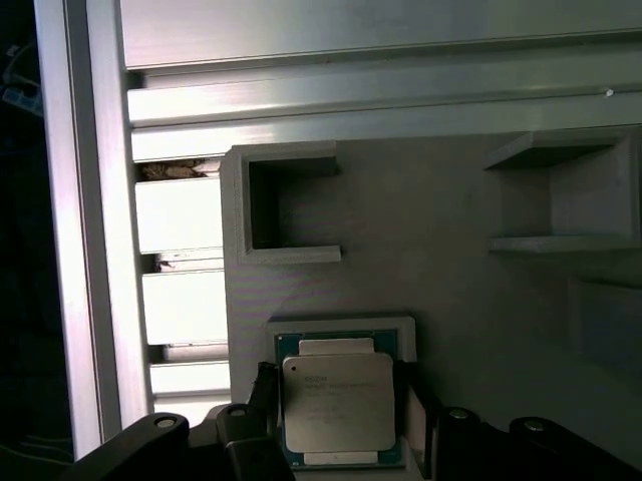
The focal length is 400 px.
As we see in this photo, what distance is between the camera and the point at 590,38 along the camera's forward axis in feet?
0.539

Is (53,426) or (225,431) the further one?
(53,426)

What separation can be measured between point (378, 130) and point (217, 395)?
13.4 centimetres

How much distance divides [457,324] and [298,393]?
70 mm

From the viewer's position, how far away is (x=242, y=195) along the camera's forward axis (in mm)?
124

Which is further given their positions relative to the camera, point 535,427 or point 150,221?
point 150,221

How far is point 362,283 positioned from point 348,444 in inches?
2.44

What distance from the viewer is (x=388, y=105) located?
0.550 feet

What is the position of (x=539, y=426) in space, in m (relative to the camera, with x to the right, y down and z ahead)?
(0.054, 0.044, 0.097)

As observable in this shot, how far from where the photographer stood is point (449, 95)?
0.547ft

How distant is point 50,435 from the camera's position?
1027mm

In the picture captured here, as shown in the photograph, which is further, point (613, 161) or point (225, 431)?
point (613, 161)

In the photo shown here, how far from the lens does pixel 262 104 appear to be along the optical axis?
169mm

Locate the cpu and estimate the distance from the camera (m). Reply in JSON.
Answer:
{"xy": [339, 402], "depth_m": 0.150}

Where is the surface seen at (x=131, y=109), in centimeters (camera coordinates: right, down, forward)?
(-8.1, -6.0, 17.0)

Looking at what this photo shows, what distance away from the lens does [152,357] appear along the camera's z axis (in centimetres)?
17.5

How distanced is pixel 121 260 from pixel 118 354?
4.1cm

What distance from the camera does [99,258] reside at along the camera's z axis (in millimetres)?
173

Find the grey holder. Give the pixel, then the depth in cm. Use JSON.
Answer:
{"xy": [451, 281], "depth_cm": 16.2}
